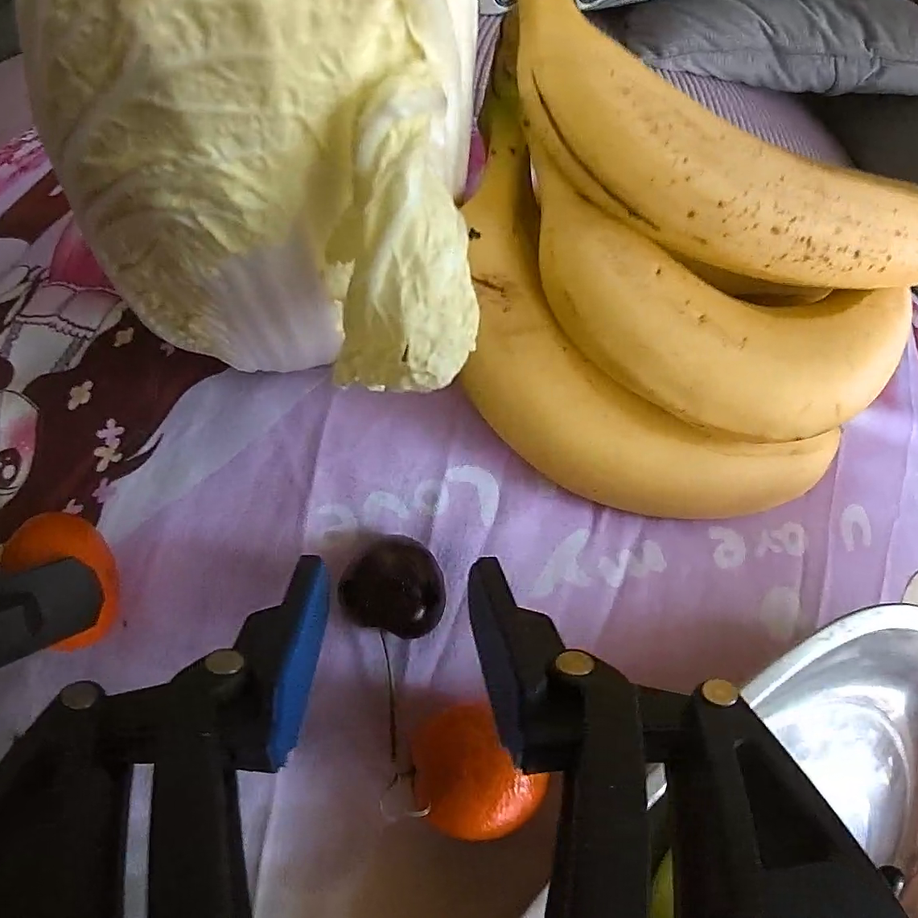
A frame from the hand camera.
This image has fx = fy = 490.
Let's figure out how wide the dark cherry is. [centimeters]
Best guess: 2.7cm.
Estimate the distance between the camera and the dark cherry. [centimeters]
12.1cm from the camera.
